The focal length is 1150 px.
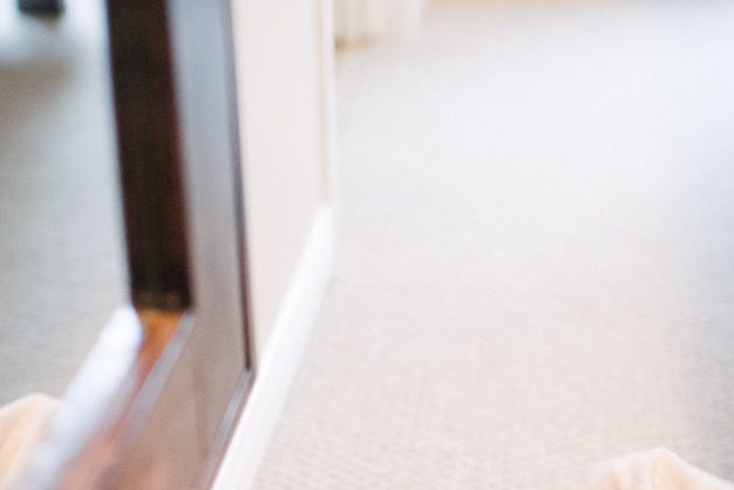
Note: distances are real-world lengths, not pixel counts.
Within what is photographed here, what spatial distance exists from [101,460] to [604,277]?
100cm

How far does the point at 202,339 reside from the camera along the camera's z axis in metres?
1.13

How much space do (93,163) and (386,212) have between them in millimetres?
968

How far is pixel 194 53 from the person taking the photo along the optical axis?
1.05 metres

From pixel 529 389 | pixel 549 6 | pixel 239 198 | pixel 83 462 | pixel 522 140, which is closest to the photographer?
pixel 83 462

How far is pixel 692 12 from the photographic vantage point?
2.77 meters

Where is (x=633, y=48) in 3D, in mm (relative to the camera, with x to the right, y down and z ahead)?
(589, -433, 2572)

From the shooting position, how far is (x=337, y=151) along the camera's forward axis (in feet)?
6.92

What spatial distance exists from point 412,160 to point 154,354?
1.13 meters

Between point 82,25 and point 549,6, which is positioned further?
point 549,6

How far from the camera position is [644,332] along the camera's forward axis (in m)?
1.60

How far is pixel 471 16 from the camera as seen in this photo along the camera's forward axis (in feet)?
9.13

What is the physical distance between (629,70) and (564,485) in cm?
137

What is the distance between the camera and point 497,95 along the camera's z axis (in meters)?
2.36

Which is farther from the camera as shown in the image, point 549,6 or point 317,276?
point 549,6

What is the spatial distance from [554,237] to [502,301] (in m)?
0.22

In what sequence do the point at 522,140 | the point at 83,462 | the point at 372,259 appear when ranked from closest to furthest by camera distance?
the point at 83,462 < the point at 372,259 < the point at 522,140

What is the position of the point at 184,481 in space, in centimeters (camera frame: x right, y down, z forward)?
(-18, 23, 111)

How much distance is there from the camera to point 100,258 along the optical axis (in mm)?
1024

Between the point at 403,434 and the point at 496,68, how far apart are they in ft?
4.21

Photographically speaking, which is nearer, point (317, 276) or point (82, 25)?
point (82, 25)

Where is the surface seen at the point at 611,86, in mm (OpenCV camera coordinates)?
(504, -327, 2396)

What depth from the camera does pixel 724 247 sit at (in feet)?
5.91
